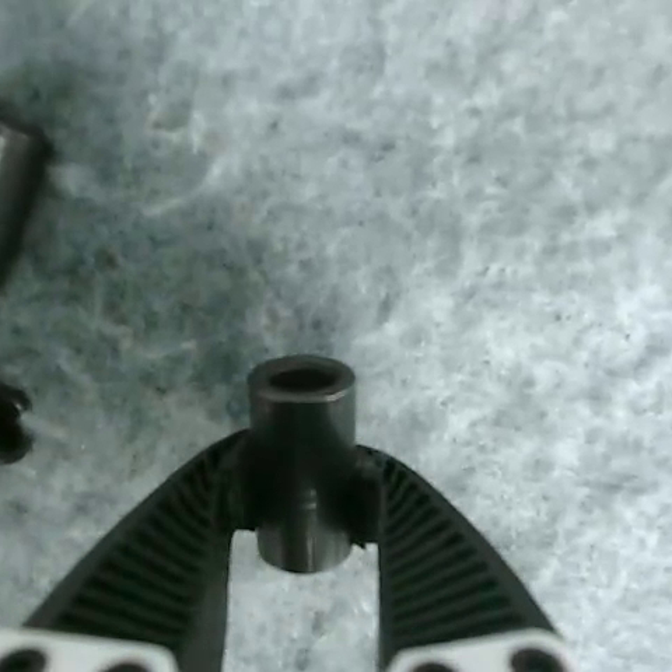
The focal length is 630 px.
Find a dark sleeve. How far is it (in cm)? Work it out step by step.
Position in the image: (301, 415)
Edges: (285, 357), (327, 567)
Span in pixels = √((327 - 285)² + (567 - 357)²) = 214 px
Physical span ≈ 3.9 cm
Distance from the camera = focal length · physical span / span in pixels = 630 · 3.9 / 214 = 11.5 cm
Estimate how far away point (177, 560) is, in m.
0.093
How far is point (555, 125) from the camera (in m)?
0.130
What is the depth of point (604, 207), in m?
0.131
